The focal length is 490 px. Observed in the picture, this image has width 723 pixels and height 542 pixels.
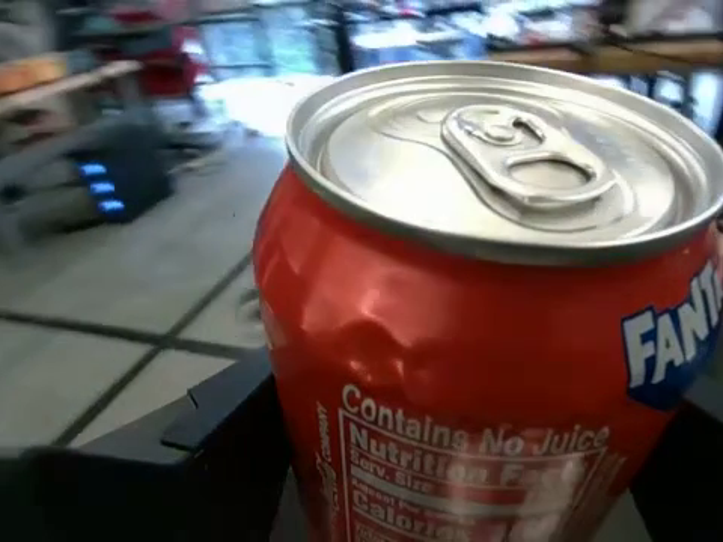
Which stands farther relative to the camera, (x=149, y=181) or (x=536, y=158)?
(x=149, y=181)

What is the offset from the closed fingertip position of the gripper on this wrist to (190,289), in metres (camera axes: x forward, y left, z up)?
(2.330, 0.837, -0.071)

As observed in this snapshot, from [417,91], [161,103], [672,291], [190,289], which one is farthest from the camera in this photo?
[161,103]

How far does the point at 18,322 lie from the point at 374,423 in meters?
2.923

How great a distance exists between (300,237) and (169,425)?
0.031 m

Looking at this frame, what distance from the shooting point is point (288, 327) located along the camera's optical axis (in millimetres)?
68

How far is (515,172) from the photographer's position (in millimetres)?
68

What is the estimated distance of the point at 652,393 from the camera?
5.9cm

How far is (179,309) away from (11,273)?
4.459ft

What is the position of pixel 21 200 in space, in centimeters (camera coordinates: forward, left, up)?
(311.7, 202.8, 42.0)

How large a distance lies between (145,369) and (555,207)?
84.10 inches

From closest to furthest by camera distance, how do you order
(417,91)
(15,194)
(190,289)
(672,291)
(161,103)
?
(672,291), (417,91), (190,289), (15,194), (161,103)

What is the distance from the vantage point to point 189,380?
6.147 feet

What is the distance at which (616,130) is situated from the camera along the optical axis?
0.078m

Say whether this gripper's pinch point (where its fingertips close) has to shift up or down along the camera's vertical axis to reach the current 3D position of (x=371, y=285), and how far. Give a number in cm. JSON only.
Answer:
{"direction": "up", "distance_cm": 1.8}

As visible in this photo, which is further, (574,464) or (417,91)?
(417,91)

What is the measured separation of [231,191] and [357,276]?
3.550 metres

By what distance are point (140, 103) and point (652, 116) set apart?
4050mm

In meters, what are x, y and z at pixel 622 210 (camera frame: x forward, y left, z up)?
(0.064, -0.036, 0.008)

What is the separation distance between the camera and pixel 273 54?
3.877m

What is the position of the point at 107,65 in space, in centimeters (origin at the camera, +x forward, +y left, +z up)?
(345.1, 169.9, 138.6)

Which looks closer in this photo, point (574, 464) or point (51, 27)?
point (574, 464)

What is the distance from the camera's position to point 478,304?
0.057 m

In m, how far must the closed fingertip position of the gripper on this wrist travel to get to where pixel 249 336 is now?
1.999

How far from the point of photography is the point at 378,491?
0.233 ft

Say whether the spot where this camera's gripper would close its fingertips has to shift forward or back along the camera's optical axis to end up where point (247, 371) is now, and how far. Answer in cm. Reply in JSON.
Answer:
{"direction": "back", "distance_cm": 2.2}

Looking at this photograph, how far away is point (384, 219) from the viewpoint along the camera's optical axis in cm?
5.9
